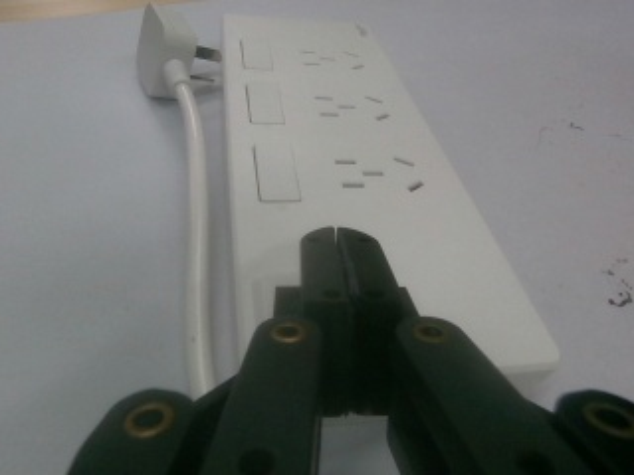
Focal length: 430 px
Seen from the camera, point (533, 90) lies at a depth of 28 centimeters.
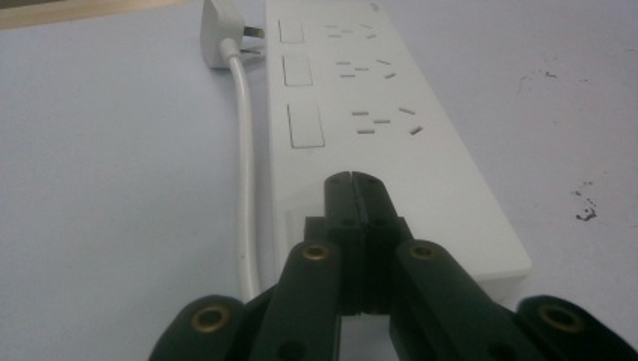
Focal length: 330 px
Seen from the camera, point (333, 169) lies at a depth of 13 centimeters.
